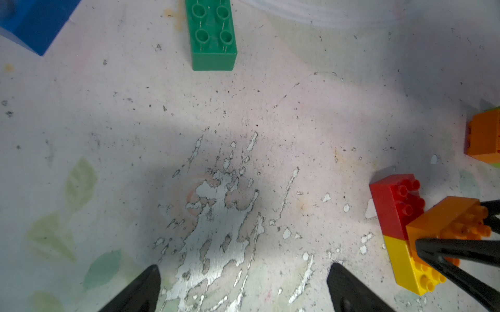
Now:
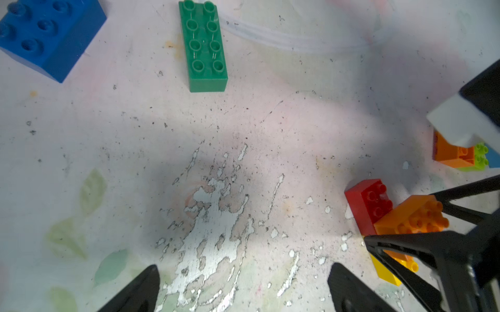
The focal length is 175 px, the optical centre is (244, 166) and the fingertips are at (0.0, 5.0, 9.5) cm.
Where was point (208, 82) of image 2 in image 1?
[214, 57]
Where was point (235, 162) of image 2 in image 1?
[244, 152]
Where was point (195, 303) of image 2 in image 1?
[197, 310]
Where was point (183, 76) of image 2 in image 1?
[185, 51]
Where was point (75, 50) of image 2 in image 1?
[57, 16]
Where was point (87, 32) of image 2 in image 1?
out of view
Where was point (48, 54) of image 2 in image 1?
[22, 18]
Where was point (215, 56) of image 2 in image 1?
[223, 25]
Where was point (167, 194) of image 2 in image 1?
[166, 188]
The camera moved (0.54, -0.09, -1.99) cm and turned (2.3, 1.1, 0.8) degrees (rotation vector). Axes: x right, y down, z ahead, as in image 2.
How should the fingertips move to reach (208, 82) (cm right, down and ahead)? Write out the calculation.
Match in image 1: (214, 57)
Lens distortion: small
Corrected for the turn = (214, 57) rotated by (-2.3, -1.1, -0.8) degrees = (210, 67)
Shift in y = 67 − 82 = -15 px
Pixels from centre = 67 − 166 = -99 px
Depth = (focal length × move down − pixels from centre × move ahead) / shift = (175 × (-0.09) − (-99) × (-1.99)) / (-15) = (-15.75 − 197.01) / (-15) = -212.76 / (-15) = 14.2 cm
Right of the camera ≈ -2.9 cm
Down from the camera ≈ -6.4 cm
Offset = (right, down, depth) − fingertips = (-2.9, -6.4, 14.2) − (0.0, 5.0, 9.5) = (-2.9, -11.4, 4.7) cm
If I closed now, would that point be between the fingertips? no
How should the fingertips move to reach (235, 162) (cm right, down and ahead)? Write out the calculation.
Match in image 1: (244, 152)
Lens distortion: small
Corrected for the turn = (244, 152) rotated by (-2.3, -1.1, -0.8) degrees = (240, 159)
Shift in x = 240 − 235 = 5 px, too small to triangulate
Estimated depth ≈ 16.1 cm
Right of the camera = (x − centre x) × depth / focal length = (235 − 244) × 16.1 / 175 = -0.8 cm
Down from the camera = (y − centre y) × depth / focal length = (162 − 166) × 16.1 / 175 = -0.4 cm
Offset = (right, down, depth) − fingertips = (-0.8, -0.4, 16.1) − (0.0, 5.0, 9.5) = (-0.8, -5.4, 6.6) cm
If I closed now, would that point be between the fingertips? no
